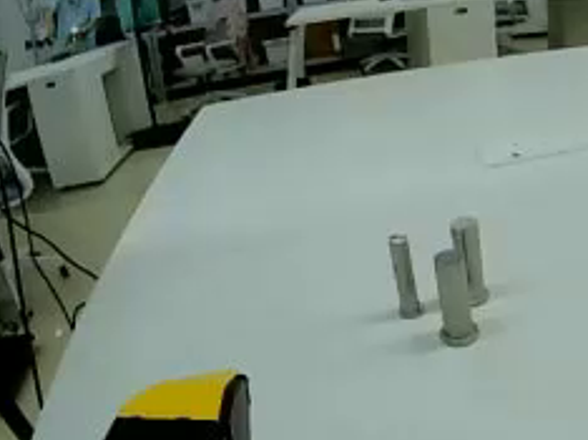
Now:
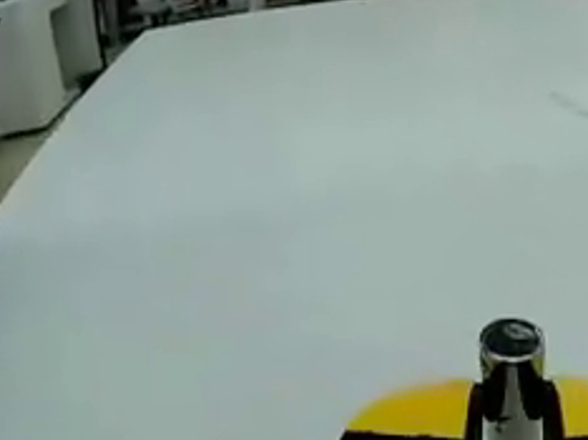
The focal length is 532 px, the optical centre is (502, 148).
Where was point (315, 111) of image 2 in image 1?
[324, 171]
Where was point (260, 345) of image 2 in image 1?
[282, 281]
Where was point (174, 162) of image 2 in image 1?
[238, 203]
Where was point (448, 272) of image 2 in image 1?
[374, 252]
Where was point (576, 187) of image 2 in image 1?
[459, 210]
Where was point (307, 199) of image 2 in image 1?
[313, 220]
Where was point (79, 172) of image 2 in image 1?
[177, 209]
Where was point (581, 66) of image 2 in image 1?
[507, 131]
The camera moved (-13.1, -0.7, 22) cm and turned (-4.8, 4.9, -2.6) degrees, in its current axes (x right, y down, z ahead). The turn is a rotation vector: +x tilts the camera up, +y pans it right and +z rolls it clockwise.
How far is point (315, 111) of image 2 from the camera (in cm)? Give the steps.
Same point in image 1: (324, 171)
Lens distortion: too large to triangulate
Estimated depth: about 39.3 cm
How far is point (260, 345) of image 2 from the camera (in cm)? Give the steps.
Same point in image 1: (282, 281)
Lens distortion: too large to triangulate
Estimated depth: about 17.9 cm
